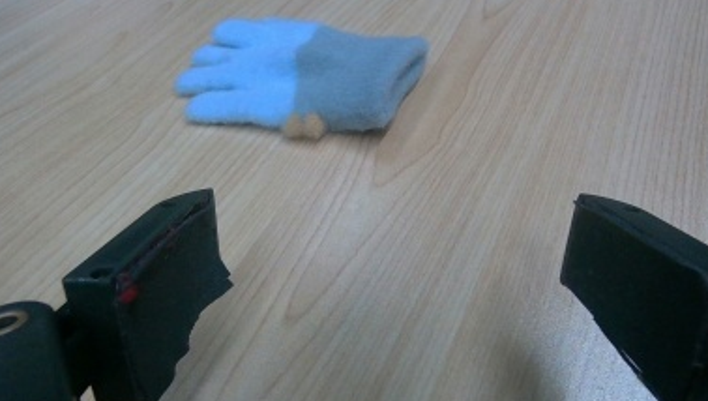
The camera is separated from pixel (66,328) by 6.5cm.
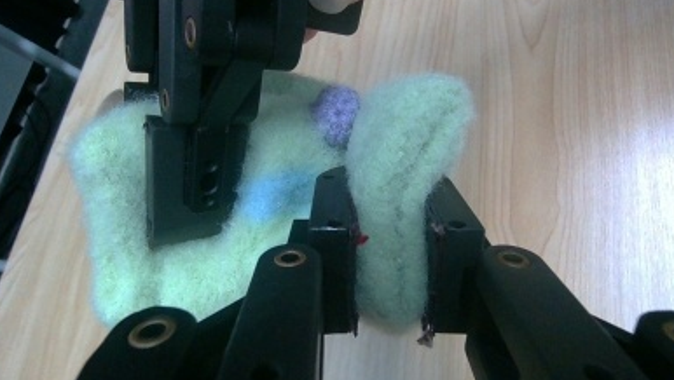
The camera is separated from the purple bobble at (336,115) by 10.8cm.
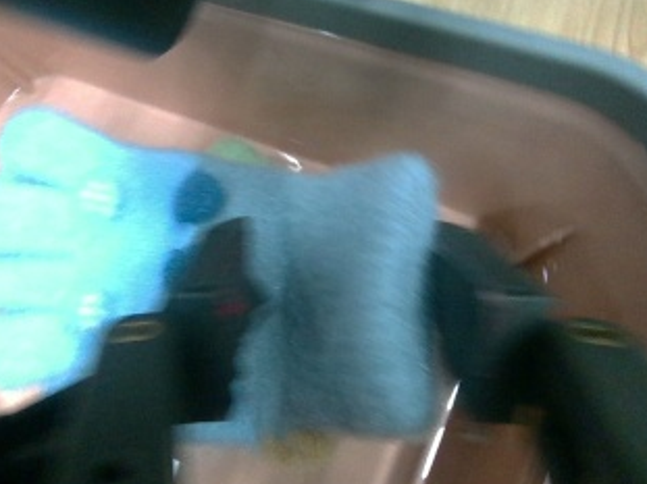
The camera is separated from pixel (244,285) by 7.3cm.
